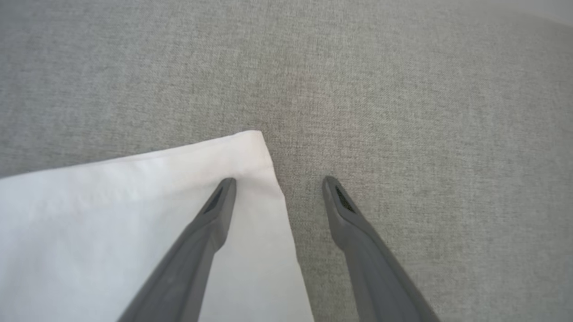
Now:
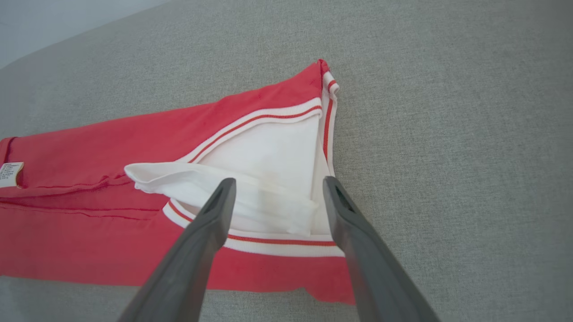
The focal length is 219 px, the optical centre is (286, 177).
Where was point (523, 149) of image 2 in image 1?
out of view
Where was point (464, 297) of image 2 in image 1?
out of view
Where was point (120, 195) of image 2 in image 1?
out of view
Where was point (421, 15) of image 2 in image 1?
out of view
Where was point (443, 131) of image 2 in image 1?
out of view
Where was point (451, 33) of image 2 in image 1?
out of view
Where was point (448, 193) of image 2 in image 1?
out of view
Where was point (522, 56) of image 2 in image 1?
out of view
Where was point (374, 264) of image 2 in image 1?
on the gripper
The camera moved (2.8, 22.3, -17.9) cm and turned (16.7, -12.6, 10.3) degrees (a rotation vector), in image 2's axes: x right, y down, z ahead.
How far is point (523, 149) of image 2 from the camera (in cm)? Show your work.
Same point in image 1: out of view, so can't triangulate
Depth ≈ 15.8 cm
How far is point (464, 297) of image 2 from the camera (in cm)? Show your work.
Same point in image 1: out of view, so can't triangulate
Depth ≈ 14.5 cm
